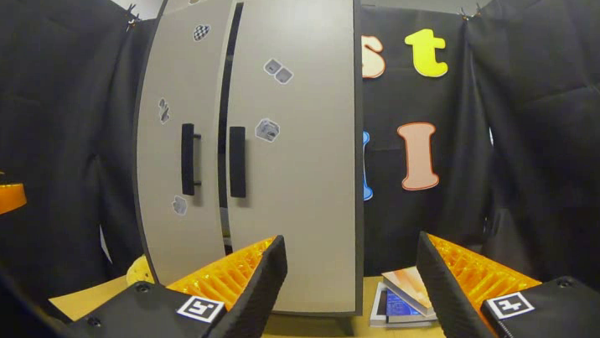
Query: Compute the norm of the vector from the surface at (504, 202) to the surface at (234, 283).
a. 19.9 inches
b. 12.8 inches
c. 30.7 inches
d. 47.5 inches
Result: d
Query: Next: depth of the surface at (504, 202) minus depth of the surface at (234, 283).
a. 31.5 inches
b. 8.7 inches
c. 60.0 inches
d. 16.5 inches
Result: a
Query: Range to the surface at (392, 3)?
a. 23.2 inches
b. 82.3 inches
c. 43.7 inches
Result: c
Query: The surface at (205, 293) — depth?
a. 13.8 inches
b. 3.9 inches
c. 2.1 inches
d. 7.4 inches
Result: b
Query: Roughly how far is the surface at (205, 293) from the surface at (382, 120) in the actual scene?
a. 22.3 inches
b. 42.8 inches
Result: b
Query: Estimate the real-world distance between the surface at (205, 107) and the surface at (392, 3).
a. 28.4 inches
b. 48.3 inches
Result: b
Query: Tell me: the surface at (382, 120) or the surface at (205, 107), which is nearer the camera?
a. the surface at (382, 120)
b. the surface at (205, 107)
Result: b
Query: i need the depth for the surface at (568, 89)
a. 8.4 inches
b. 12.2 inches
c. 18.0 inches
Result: c
